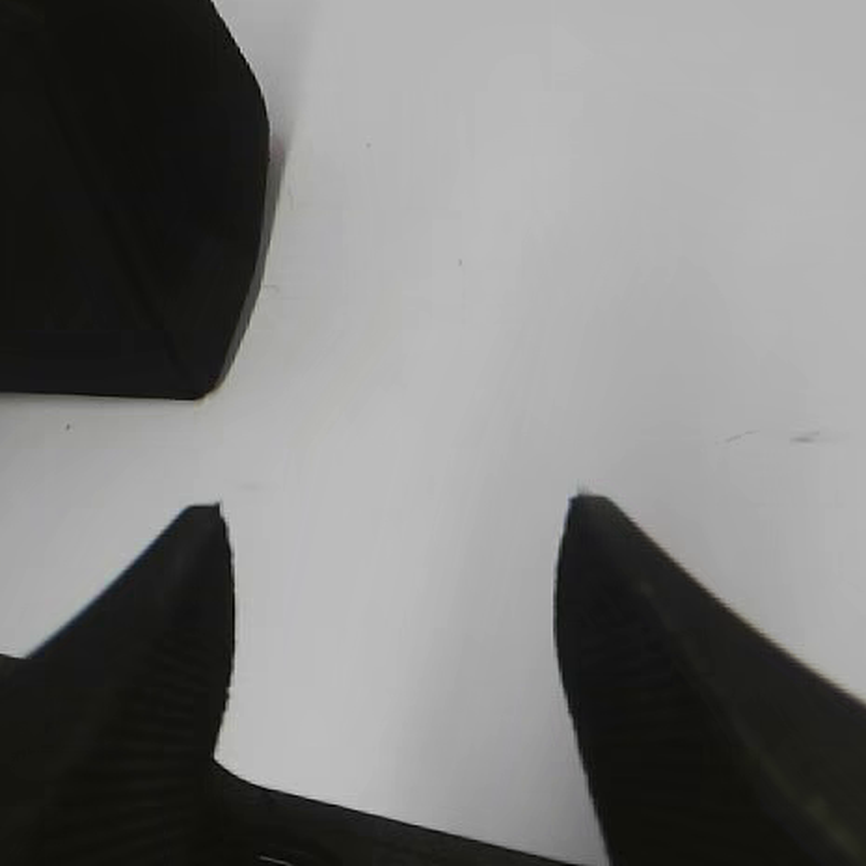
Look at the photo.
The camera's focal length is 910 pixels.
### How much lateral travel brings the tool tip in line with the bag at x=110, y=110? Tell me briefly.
9.4 centimetres to the left or so.

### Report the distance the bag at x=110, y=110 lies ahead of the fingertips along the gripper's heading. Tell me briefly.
I'd say 23.0 centimetres.

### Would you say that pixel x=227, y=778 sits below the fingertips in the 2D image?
Yes.

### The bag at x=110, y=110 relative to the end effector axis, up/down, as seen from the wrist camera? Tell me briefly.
A correction of 2.8 centimetres up.

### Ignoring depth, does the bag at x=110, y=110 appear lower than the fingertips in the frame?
No.

